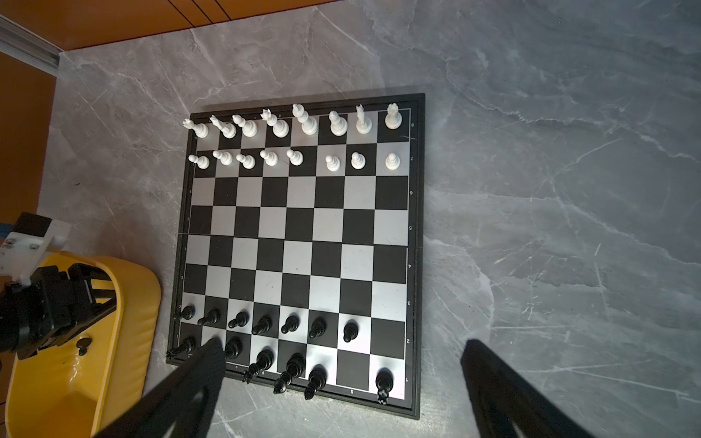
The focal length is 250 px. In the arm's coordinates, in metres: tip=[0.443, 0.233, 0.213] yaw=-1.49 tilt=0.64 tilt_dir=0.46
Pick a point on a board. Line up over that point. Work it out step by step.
Board: pixel (299, 227)
Spot straight below the gripper: (383, 282)
Error right in the picture ≈ -0.098 m
Error up in the picture ≈ 0.057 m
Picture right, in the arm's axes = (cos(yaw), sin(yaw)) = (cos(-1.49), sin(-1.49)) = (0.081, -0.997)
Picture up, in the arm's axes = (-sin(yaw), cos(yaw)) = (0.997, 0.081)
Move = error right × picture right + error up × picture up = -0.098 × (0.081, -0.997) + 0.057 × (0.997, 0.081) = (0.049, 0.102) m
New position = tip + move = (0.443, 0.233) + (0.049, 0.102) = (0.492, 0.335) m
Length of the move = √(0.049² + 0.102²) = 0.113 m
Lined up already (within 0.02 m)? 0.113 ≥ 0.02, so no
